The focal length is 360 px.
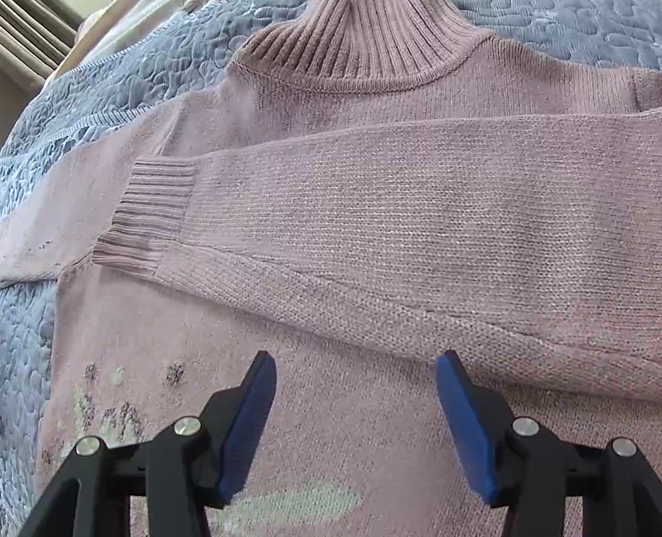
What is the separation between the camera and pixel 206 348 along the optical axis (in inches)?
7.02

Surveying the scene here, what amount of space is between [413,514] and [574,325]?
0.320 feet

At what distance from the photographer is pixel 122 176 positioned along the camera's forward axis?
0.864 ft

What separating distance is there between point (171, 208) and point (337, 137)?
0.12m

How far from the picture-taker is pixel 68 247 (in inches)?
10.09

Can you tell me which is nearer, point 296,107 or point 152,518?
point 152,518

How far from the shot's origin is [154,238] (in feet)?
0.72

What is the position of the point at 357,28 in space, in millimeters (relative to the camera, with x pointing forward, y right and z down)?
(220, 16, -179)

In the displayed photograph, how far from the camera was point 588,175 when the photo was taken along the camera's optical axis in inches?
4.81

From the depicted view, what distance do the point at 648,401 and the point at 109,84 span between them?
53.4 centimetres

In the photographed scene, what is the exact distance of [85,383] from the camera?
7.75 inches

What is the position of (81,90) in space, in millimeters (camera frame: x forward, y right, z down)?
(414, -409, -285)

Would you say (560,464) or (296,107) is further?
(296,107)

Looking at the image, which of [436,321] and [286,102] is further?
[286,102]

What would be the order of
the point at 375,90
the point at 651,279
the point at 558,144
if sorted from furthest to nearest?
the point at 375,90 > the point at 558,144 > the point at 651,279

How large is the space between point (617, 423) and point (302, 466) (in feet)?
0.44

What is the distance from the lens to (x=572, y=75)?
14.7 cm

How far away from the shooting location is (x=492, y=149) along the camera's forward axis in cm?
15.4

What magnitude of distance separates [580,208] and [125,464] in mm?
181

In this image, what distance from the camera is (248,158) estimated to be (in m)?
0.22

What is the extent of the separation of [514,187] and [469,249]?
3.7cm

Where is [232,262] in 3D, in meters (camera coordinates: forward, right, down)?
(0.188, -0.053, -0.003)

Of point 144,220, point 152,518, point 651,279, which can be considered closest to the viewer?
point 152,518
